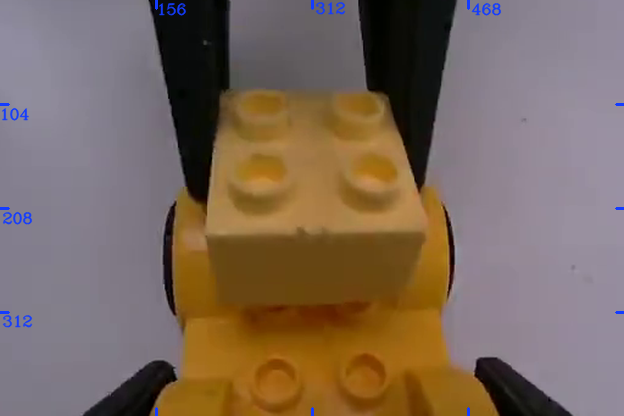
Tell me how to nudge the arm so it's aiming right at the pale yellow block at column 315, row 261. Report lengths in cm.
Move 0.2 cm left and 3.4 cm up.
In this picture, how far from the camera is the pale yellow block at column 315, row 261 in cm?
7.2 cm from the camera.
